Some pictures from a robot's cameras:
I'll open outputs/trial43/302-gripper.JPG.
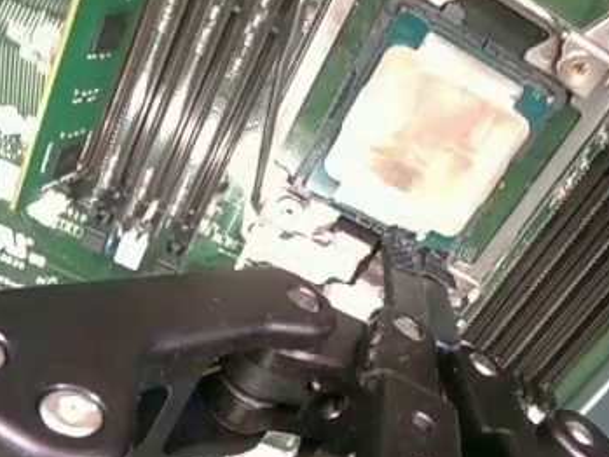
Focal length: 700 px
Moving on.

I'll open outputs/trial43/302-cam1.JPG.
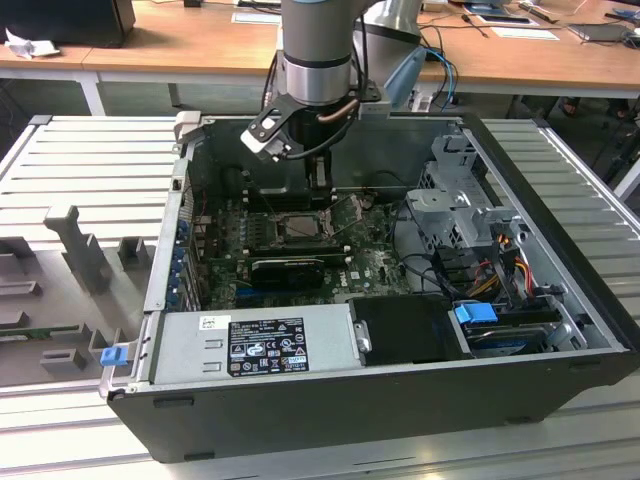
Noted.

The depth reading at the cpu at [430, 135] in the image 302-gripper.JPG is 178 mm.
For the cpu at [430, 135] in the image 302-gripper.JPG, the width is 42 mm.
